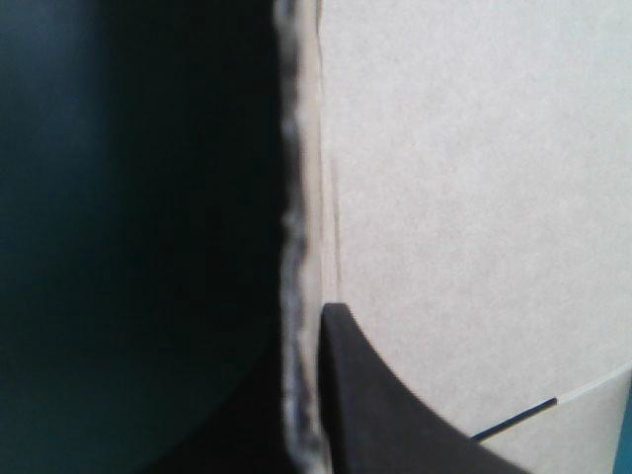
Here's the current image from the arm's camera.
Where along the depth axis is the spot at column 180, row 354, counting from the camera? Use a full sentence.
Answer:
In this image, the depth of the spot at column 180, row 354 is roughly 0.130 metres.
Report the point-to-point distance between the spot at column 519, row 197 and the spot at column 180, row 354. Use a full sentence.
Answer:
A straight line from the spot at column 519, row 197 to the spot at column 180, row 354 would be 0.131 metres long.
How far from the camera would you say the spot at column 557, row 64 is? Use a full sentence.
Answer:
The distance from the camera to the spot at column 557, row 64 comes out to 0.175 metres.
I need to know which is nearer the camera, the spot at column 174, row 302 or the spot at column 391, row 299. Use a full sentence.
Answer:
From the camera's viewpoint, the closer of the spot at column 174, row 302 and the spot at column 391, row 299 is the spot at column 174, row 302.
Which one is more in the foreground, the spot at column 519, row 197 or the spot at column 72, row 365? Use a full sentence.
Answer:
Between the spot at column 519, row 197 and the spot at column 72, row 365, the one that comes first in depth is the spot at column 72, row 365.
the depth at the spot at column 72, row 338? Use a full sentence.
Answer:
In camera coordinates, the spot at column 72, row 338 has a depth of 0.118 metres.
What's the spatial distance between the spot at column 557, row 64 and the spot at column 72, row 338? Use a full sentence.
Answer:
Measured in 3D, the distance from the spot at column 557, row 64 to the spot at column 72, row 338 is 0.175 metres.
